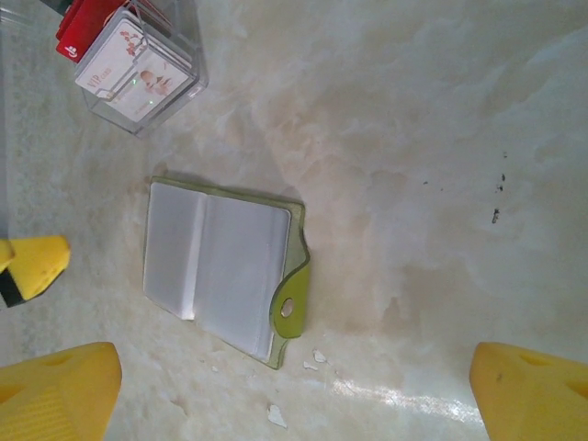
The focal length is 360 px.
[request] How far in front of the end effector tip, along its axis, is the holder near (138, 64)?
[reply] ~22.3 centimetres
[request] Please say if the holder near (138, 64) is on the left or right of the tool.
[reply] Left
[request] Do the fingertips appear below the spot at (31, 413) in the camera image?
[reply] No
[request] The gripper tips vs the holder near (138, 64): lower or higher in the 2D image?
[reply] Lower
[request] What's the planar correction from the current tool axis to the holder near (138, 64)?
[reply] Left by 11.5 centimetres and up by 6.3 centimetres
